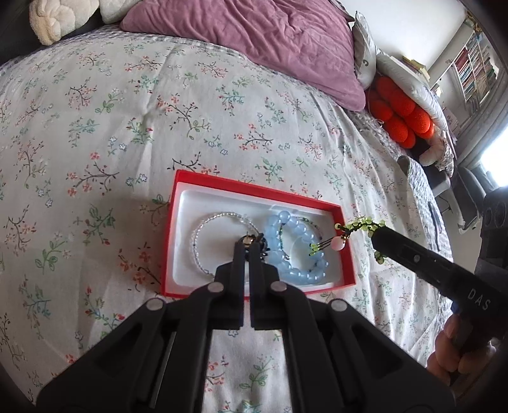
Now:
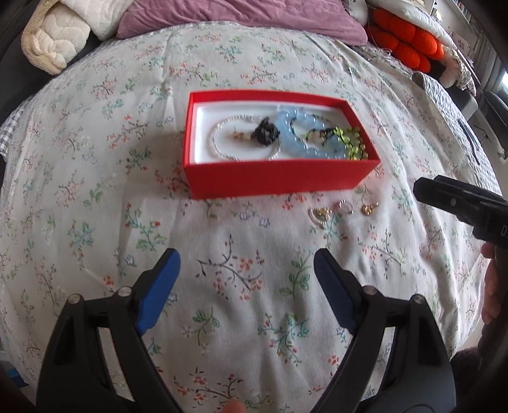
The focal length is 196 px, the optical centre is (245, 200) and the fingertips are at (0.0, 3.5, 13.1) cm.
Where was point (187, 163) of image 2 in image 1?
[166, 291]
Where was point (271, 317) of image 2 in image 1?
[230, 403]
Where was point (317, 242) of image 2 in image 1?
[278, 349]
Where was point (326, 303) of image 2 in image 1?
[278, 392]
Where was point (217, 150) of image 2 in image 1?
[197, 259]
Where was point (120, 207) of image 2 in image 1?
[78, 287]
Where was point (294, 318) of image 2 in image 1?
[249, 403]
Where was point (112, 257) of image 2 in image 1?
[74, 339]
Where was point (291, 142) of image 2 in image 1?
[278, 259]
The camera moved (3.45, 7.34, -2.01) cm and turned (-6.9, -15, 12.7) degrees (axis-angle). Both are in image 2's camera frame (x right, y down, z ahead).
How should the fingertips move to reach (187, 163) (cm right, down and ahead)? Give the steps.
Match in image 1: (166, 291)
Lens distortion: too large to triangulate
Depth ≈ 13.6 cm
Right of the camera ≈ -4.2 cm
Down from the camera ≈ -2.6 cm
From the fingertips = (right, down, depth) - fingertips = (-4.2, -2.6, 13.6) - (0.0, 3.5, 13.1) = (-4.2, -6.1, 0.5) cm
Between the fingers? no
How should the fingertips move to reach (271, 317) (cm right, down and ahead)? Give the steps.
Match in image 1: (230, 403)
Lens distortion: too large to triangulate
Depth ≈ 14.0 cm
Right of the camera ≈ 2.2 cm
Down from the camera ≈ 9.8 cm
From the fingertips = (right, down, depth) - fingertips = (2.2, 9.8, 14.0) - (0.0, 3.5, 13.1) = (2.2, 6.3, 0.9) cm
Between the fingers? no
